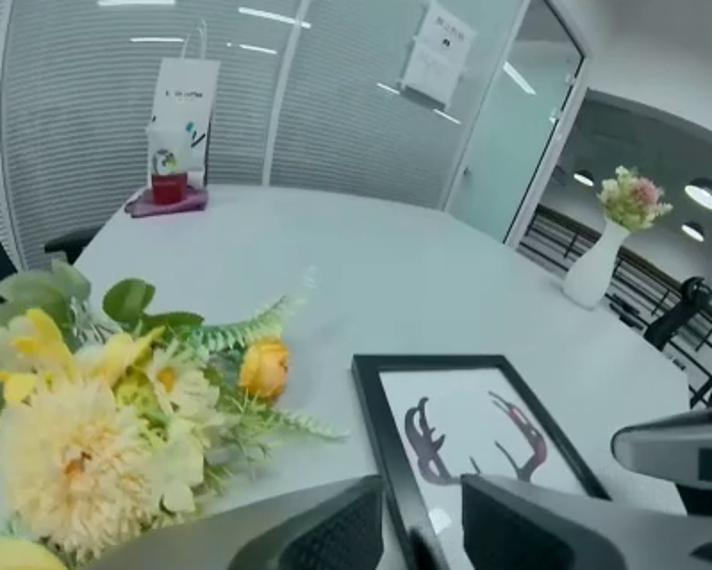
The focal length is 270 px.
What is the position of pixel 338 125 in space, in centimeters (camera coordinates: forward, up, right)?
(122.0, 73.2, -10.4)

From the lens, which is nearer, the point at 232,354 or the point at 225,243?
the point at 232,354

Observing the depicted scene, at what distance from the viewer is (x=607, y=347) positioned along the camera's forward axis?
0.328m

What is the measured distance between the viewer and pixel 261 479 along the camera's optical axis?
121mm

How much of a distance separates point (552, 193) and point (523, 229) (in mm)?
3596

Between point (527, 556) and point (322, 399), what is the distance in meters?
0.152

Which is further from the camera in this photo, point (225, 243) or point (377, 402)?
point (225, 243)

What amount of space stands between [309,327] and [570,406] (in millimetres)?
268

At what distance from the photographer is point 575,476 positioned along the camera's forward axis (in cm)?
11.8

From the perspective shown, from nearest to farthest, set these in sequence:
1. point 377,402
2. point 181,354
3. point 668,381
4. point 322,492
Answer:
point 322,492, point 181,354, point 377,402, point 668,381

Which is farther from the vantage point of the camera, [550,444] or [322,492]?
[550,444]

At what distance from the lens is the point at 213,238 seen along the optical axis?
39.0 cm

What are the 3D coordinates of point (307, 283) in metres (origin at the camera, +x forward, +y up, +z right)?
(0.317, 0.003, -0.055)

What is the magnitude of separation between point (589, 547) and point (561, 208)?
6.101 metres

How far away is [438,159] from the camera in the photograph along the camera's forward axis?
1.527 meters

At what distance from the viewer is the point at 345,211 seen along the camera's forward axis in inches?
26.36

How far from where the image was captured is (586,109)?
335.6 centimetres

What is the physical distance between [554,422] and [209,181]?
52.90 inches

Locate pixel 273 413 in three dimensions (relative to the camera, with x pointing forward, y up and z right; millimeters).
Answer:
(145, -71, -50)

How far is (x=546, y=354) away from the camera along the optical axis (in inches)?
10.67

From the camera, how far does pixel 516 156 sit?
6.365ft

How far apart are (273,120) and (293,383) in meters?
1.219

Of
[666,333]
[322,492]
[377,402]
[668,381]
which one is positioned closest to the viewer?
[322,492]
